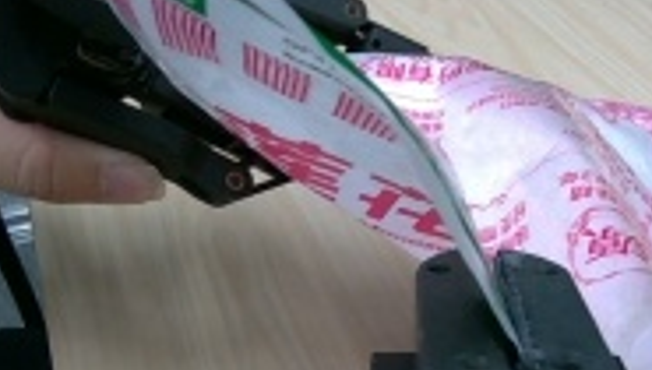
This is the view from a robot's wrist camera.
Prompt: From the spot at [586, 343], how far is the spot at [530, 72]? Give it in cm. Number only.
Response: 35.3

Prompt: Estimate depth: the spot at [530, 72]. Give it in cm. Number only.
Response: 41.4

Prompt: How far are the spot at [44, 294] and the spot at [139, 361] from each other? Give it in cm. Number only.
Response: 5.6

